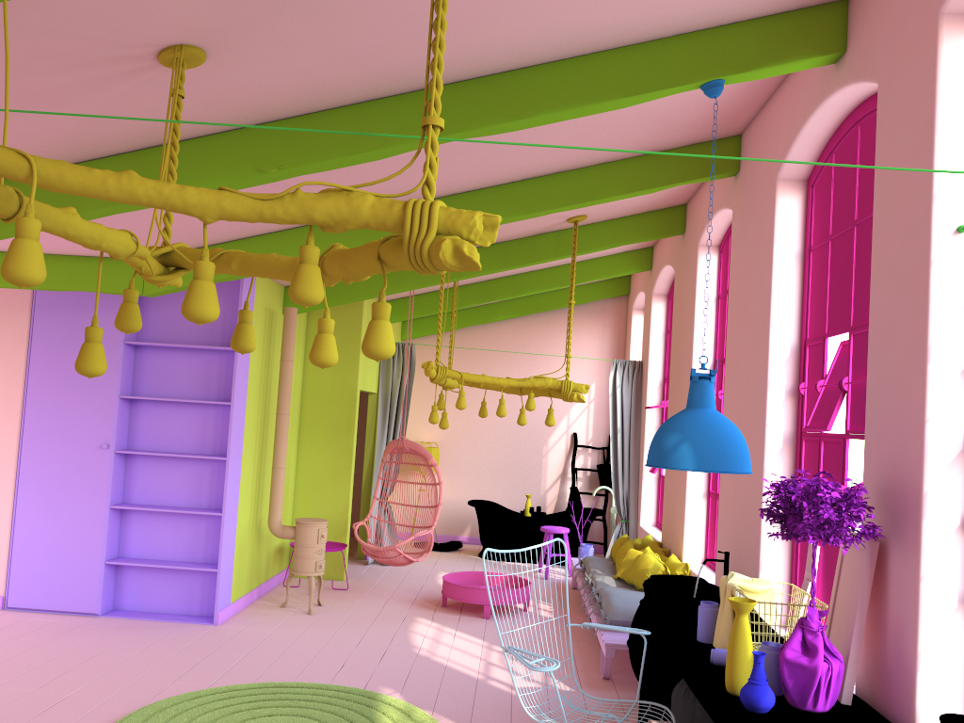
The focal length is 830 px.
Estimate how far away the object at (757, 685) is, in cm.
326.3
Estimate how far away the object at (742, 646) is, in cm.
346.7
